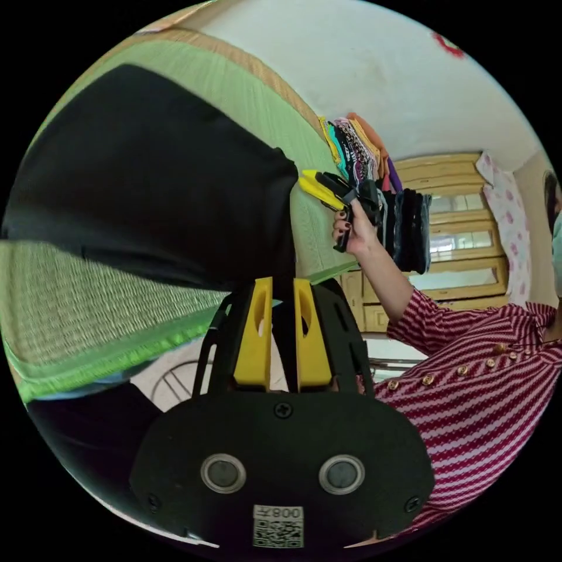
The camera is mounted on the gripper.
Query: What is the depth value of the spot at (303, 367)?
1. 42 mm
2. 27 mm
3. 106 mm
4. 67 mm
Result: 4.
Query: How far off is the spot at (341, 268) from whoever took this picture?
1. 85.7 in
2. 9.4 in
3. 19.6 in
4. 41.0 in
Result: 3.
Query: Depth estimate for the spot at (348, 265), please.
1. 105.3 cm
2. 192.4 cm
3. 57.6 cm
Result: 3.
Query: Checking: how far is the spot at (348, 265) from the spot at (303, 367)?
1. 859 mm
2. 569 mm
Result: 2.
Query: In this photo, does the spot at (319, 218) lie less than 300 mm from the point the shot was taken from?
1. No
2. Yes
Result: 1.
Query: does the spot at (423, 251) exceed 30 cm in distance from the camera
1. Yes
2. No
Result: 1.
